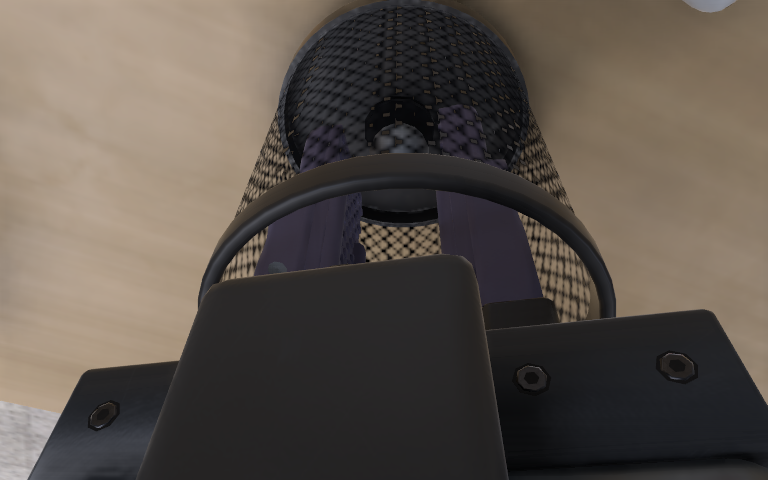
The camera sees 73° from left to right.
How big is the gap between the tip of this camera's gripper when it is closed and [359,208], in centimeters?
2.0

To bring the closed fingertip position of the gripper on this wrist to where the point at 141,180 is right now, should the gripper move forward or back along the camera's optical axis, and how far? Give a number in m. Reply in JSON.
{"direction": "forward", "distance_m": 0.043}

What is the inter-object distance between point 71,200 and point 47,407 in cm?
16.9

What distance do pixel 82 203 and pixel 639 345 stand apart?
0.209 meters

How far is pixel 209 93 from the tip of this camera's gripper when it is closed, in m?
0.070

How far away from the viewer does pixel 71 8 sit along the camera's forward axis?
0.158 metres

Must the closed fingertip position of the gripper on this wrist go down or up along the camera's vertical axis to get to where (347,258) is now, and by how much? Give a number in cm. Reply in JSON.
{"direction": "down", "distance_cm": 3.0}

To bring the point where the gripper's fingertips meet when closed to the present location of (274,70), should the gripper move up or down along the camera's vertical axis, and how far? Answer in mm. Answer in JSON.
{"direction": "up", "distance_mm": 30}

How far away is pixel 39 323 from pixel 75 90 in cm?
13.8

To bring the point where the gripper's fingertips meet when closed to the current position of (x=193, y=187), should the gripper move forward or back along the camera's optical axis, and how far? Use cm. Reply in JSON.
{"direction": "forward", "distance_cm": 4.4}

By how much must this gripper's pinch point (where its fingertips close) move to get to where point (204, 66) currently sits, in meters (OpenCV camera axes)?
(-0.062, -0.031, 0.013)

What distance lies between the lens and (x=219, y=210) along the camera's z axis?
0.207m

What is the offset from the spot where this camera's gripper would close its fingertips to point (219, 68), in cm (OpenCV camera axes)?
(-5.8, -3.1, 1.3)

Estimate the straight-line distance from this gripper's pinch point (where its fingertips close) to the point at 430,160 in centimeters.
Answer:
7.6

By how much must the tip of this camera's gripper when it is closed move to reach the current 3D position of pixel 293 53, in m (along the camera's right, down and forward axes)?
(-0.033, -0.034, 0.009)

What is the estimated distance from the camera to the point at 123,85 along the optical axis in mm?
174

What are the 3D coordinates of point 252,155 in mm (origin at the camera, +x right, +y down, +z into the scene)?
(-48, -31, 190)

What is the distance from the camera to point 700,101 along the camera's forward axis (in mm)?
173

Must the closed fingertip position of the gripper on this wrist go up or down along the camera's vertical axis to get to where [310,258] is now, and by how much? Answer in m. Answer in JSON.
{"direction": "down", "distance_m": 0.029}

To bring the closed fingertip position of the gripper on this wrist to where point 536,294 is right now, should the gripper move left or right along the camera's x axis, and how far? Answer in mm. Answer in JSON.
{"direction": "right", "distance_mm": 22}
